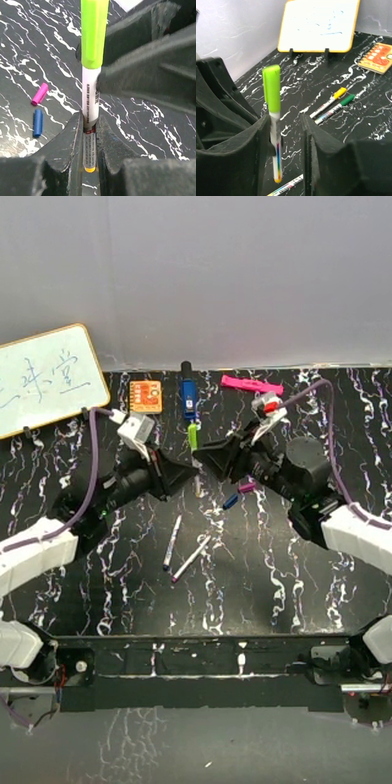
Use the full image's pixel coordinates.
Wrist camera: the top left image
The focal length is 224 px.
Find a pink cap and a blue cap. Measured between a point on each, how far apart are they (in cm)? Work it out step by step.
Pink cap: at (39, 94), depth: about 36.8 cm
Blue cap: at (37, 122), depth: about 34.1 cm
Offset across the image: about 4.4 cm
Depth offset = 36.8 - 34.1 = 2.7 cm
Distance = sqrt(offset across the image^2 + depth offset^2) = sqrt(4.4^2 + 2.7^2) = 5.2 cm
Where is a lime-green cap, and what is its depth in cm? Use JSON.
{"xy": [94, 22], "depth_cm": 9.5}
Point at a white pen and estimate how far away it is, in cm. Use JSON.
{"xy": [91, 97], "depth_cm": 12.6}
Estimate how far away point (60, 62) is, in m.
0.439
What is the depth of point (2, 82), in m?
0.357
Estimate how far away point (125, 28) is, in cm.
14.4
